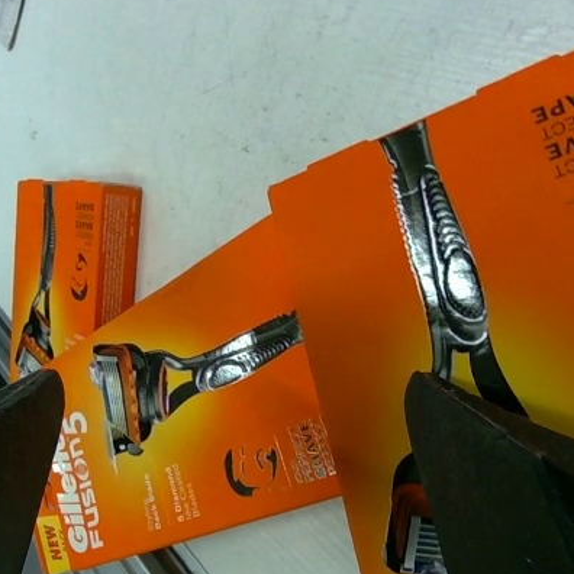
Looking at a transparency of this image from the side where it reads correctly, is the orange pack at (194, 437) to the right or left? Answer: left
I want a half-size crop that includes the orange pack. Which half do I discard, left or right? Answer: right
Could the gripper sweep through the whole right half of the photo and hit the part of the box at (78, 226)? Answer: no
